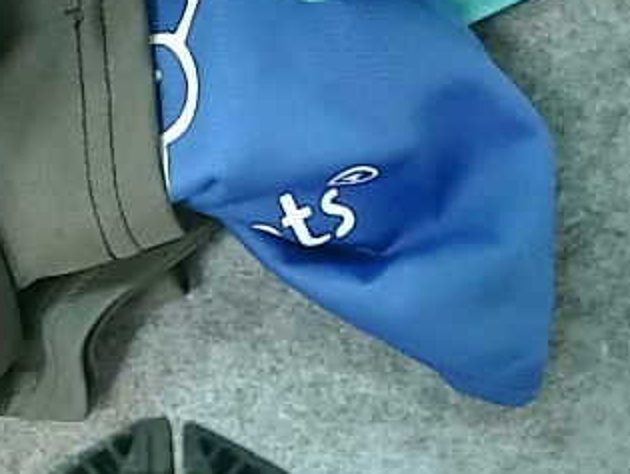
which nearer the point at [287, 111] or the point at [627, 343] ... the point at [287, 111]
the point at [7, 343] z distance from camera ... 8.9 inches
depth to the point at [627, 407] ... 9.6 inches
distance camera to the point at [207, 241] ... 10.1 inches
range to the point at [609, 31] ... 9.9 inches
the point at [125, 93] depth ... 8.4 inches
